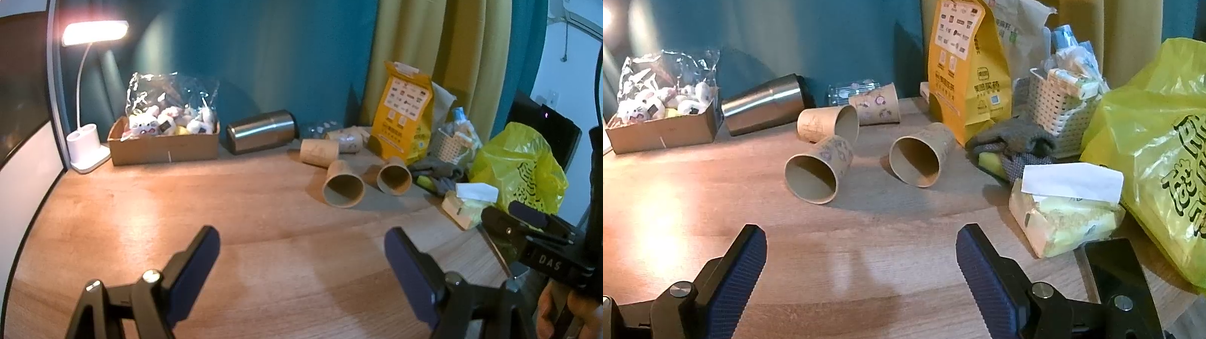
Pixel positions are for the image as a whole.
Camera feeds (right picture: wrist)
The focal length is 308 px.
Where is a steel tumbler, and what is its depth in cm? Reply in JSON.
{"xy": [766, 108], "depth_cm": 54.0}
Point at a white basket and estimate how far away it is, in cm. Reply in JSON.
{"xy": [1060, 108], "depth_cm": 36.2}
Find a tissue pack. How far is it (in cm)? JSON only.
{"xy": [1065, 213], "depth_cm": 25.9}
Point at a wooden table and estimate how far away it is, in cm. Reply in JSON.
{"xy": [866, 318], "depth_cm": 24.5}
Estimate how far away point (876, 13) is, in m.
0.568
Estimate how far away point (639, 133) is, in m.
0.493
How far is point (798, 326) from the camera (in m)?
0.239
